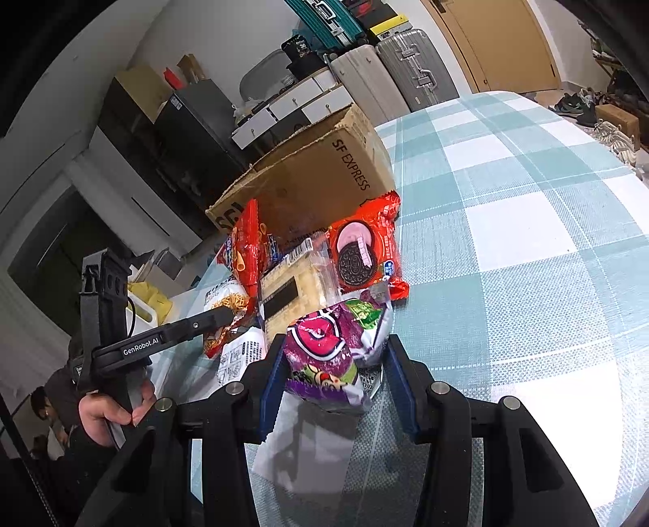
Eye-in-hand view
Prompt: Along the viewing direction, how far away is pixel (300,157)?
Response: ~19.4 cm

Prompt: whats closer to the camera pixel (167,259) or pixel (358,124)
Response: pixel (358,124)

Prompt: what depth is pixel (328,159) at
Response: ~19.3 cm

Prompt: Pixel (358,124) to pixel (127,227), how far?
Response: ~381.6 cm

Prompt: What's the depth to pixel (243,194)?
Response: ~23.3 cm

